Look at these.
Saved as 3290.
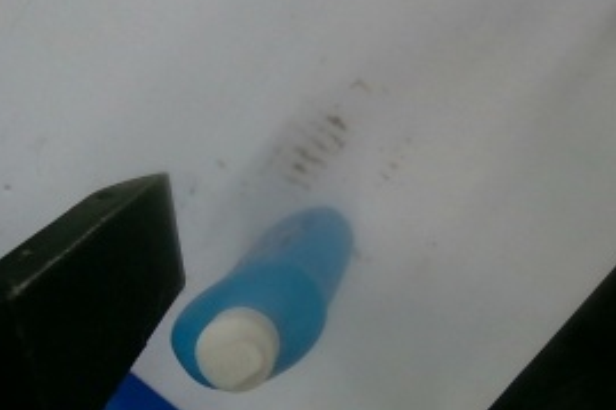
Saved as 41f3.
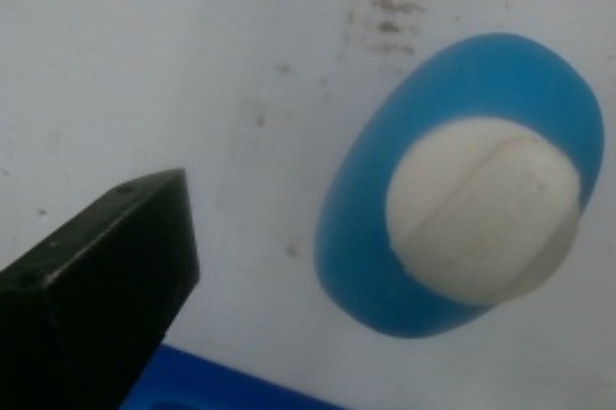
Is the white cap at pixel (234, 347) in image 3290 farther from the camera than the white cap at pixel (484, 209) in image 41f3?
yes
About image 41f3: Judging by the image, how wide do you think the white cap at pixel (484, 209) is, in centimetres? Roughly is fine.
approx. 3 centimetres
